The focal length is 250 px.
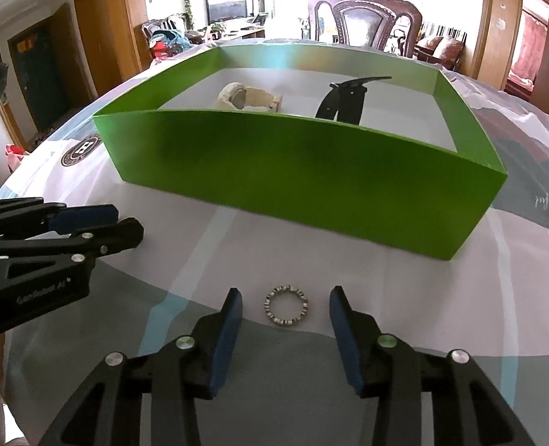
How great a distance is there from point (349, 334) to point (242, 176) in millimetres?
103

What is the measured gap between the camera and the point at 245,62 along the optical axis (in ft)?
0.910

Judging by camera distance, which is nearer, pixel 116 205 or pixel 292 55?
pixel 116 205

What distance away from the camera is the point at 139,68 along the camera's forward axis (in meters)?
2.404

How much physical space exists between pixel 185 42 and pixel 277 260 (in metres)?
3.304

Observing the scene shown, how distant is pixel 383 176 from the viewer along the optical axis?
109mm

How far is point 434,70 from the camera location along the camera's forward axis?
0.652 feet

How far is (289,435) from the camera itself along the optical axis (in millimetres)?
83

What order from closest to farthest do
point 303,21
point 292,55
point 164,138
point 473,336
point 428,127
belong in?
1. point 473,336
2. point 164,138
3. point 428,127
4. point 292,55
5. point 303,21

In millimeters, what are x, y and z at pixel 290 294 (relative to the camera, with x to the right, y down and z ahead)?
(8, 38, 130)

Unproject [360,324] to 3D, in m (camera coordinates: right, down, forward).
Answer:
(0.032, 0.038, 0.086)

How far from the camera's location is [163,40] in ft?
7.170

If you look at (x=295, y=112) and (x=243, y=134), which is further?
(x=295, y=112)

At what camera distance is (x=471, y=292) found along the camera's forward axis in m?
0.116

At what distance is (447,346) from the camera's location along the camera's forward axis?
3.90 inches

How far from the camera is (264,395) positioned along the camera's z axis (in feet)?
0.317

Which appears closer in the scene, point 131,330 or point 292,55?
point 131,330

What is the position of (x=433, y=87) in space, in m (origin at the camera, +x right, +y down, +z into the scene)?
(0.175, -0.154, 0.213)

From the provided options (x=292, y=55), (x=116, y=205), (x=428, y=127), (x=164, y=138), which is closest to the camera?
(x=164, y=138)

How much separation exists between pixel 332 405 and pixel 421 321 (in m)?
0.064

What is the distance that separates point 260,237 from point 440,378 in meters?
0.124

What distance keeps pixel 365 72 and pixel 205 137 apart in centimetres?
21.4

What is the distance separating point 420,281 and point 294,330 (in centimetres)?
7.8
